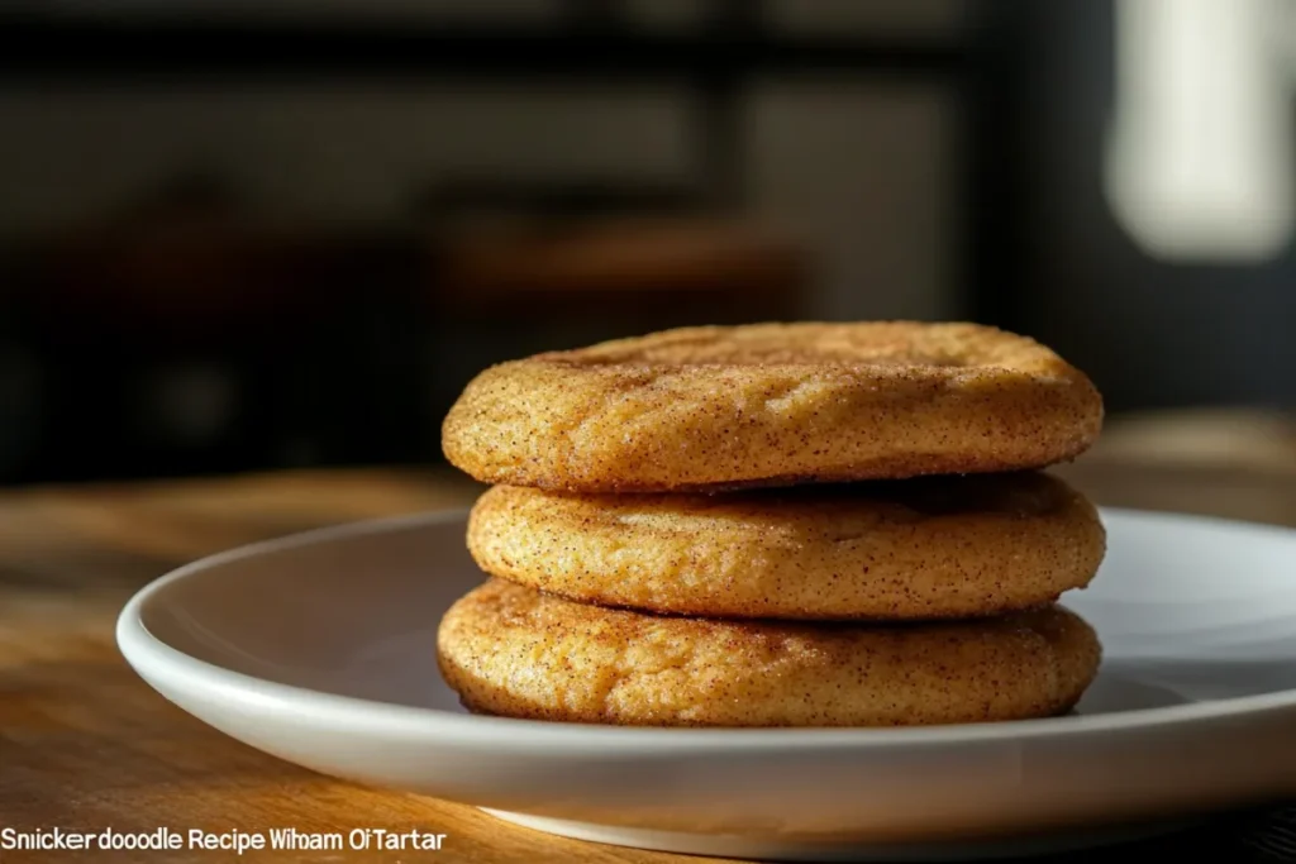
what length is the top cookie at column 773, row 410
=> 8.0 centimetres
